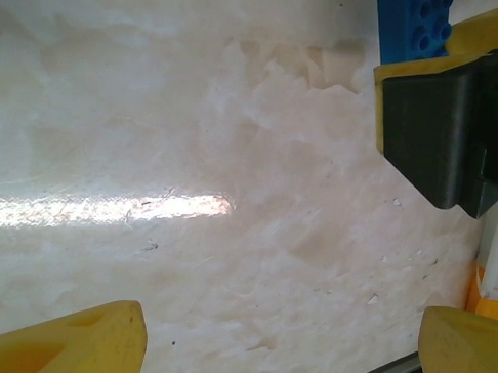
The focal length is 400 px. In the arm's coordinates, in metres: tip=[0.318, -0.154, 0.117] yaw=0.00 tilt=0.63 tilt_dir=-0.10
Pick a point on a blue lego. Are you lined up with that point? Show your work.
Blue lego: at (413, 8)
Where the gripper would land, going straight down: (136, 159)
Gap right in the picture ~ 0.132 m
Gap up in the picture ~ 0.052 m
Picture right, in the arm's axes = (cos(yaw), sin(yaw)) = (cos(0.00), sin(0.00)) = (1.000, 0.000)
Picture up, in the arm's axes = (-sin(yaw), cos(yaw)) = (0.000, 1.000)
Move = gap right * picture right + gap up * picture up = 0.132 * (1.000, 0.000) + 0.052 * (0.000, 1.000) = (0.132, 0.052) m
Goal = tip + move = (0.318, -0.154) + (0.132, 0.052) = (0.450, -0.102) m
Distance to move = sqrt(0.132**2 + 0.052**2) = 0.142 m
Lined up (within 0.02 m)? 0.142 >= 0.02, so no
